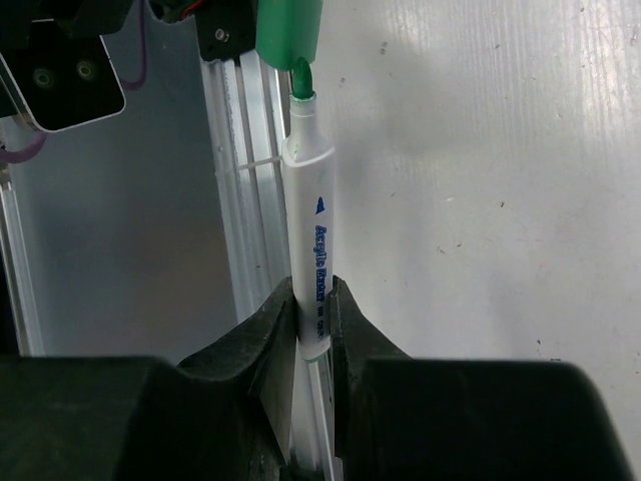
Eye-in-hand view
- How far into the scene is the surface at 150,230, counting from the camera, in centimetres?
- About 45.8 cm.
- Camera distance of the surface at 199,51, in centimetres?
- Close to 39.1 cm.
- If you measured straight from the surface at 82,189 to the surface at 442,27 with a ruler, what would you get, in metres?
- Somewhere around 0.475 m.
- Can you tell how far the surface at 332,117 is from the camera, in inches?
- I'd estimate 13.2 in.
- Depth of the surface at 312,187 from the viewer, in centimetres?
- Looks like 9.1 cm.
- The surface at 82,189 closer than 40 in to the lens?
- yep
